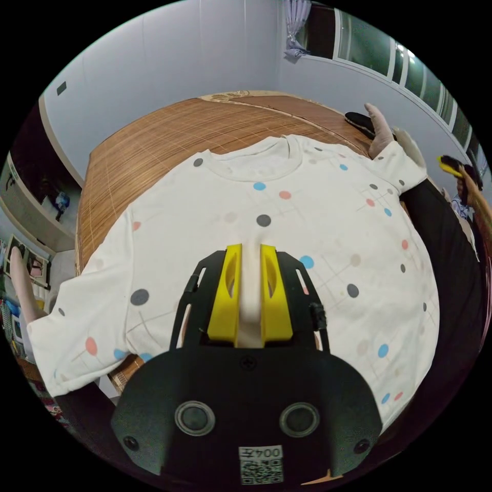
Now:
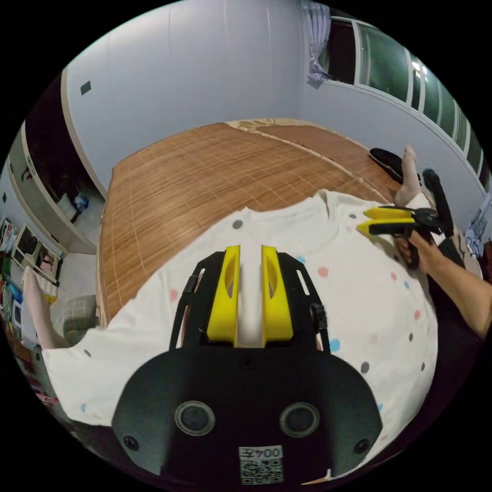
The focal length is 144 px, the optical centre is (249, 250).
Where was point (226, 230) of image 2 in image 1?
[190, 168]
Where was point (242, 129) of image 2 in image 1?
[215, 101]
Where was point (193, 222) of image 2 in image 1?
[161, 170]
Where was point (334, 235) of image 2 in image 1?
[299, 166]
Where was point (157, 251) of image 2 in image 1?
[128, 198]
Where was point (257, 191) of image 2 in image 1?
[223, 140]
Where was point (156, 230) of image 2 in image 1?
[128, 184]
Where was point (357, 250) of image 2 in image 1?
[325, 178]
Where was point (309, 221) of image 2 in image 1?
[272, 156]
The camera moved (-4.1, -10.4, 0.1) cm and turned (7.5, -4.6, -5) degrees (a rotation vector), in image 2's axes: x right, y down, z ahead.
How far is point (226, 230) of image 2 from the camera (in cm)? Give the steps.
In image 1: (190, 168)
Lens distortion: too large to triangulate
Estimated depth ≈ 28.6 cm
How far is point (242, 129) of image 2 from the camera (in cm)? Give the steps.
In image 1: (215, 101)
Lens distortion: too large to triangulate
Estimated depth ≈ 75.3 cm
